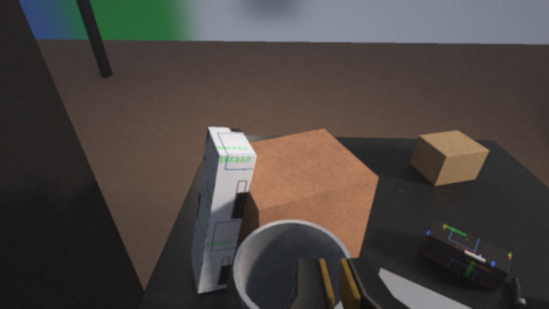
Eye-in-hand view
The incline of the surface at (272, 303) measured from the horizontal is 84 degrees.
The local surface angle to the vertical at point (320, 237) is 6 degrees.
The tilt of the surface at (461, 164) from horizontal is 90 degrees.
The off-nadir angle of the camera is 57 degrees.
